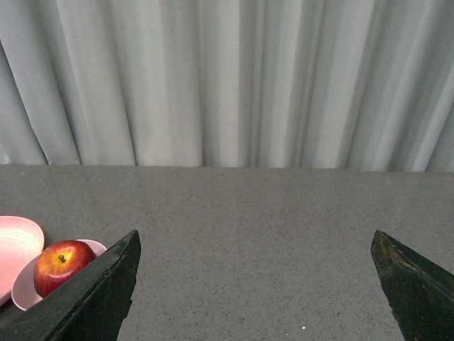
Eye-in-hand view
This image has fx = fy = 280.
left or right from the jaws to the plate at (24, 295): Left
fingertip move to the apple at (64, 258) (L/R, U/D, F/B): Left by 0.213 m, down by 0.198 m, forward by 0.174 m
forward distance from fingertips along the gripper's pointing direction to the plate at (24, 295): 0.168 m
gripper-frame up/down to the plate at (24, 295): Down by 0.261 m
